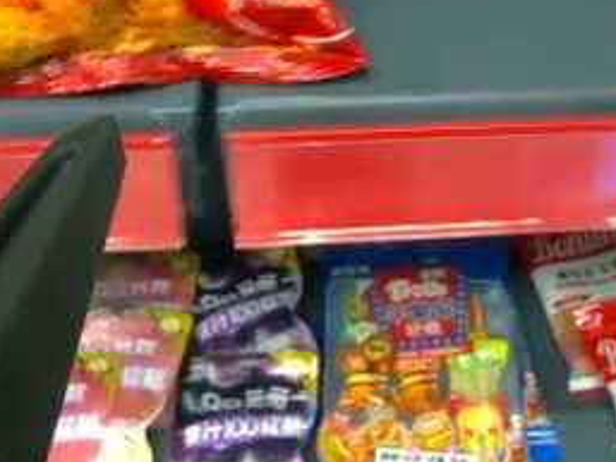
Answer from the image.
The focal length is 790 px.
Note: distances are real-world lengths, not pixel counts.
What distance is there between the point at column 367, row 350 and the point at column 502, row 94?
38.5cm
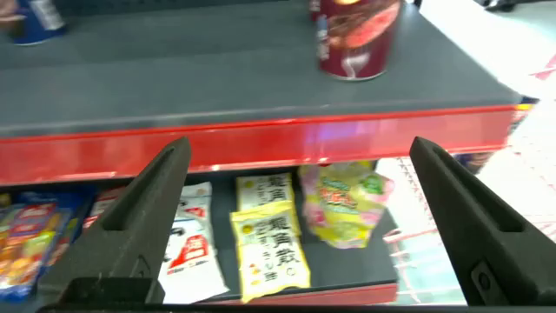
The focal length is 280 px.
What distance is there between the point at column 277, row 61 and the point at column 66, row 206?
60.7cm
